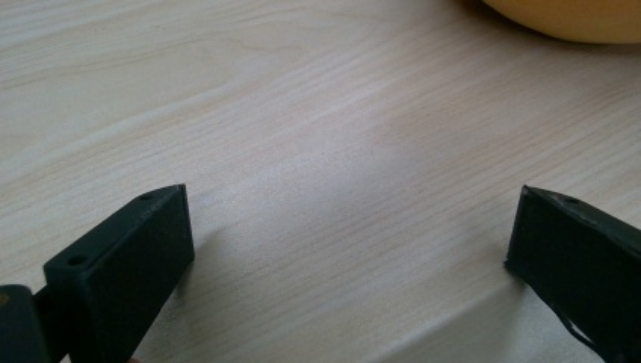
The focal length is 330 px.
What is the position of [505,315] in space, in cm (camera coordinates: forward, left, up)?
(9.5, -5.4, -3.9)

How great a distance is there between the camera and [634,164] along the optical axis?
0.375 feet

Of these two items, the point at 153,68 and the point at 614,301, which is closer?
the point at 614,301

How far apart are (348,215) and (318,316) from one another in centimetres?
3.2

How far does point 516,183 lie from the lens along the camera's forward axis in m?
0.112

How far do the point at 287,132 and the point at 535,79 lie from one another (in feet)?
0.334

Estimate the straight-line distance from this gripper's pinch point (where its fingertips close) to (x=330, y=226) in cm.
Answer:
1.2

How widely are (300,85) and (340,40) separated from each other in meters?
0.030

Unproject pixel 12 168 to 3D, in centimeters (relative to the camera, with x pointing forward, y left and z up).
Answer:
(11.6, 10.9, 0.5)

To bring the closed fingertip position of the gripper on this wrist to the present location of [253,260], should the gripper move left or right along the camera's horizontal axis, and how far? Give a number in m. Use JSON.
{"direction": "left", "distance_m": 0.030}

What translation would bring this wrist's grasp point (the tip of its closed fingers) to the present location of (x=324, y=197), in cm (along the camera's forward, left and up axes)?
(-0.3, 0.8, 0.2)

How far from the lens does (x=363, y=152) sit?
0.385 feet

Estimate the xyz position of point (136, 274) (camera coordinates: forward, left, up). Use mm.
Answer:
(65, 37, -19)

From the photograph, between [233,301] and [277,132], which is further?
[277,132]

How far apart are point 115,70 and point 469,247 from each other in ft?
0.498

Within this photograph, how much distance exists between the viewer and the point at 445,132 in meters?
0.121

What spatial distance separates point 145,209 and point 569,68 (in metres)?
0.162

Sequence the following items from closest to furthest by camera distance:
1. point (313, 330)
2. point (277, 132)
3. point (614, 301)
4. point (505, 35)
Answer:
point (614, 301) → point (313, 330) → point (277, 132) → point (505, 35)

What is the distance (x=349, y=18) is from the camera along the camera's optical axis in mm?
147

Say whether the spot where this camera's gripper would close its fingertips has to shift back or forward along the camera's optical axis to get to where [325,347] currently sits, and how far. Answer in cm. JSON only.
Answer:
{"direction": "back", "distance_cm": 2.2}

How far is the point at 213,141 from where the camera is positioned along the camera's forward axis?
4.70 inches

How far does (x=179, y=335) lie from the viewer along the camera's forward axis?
0.092m

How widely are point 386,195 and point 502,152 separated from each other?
47mm

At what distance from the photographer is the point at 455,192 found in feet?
0.363

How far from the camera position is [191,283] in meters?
0.098

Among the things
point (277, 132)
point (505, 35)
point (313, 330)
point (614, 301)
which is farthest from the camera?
point (505, 35)

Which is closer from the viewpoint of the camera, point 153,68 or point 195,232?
point 195,232
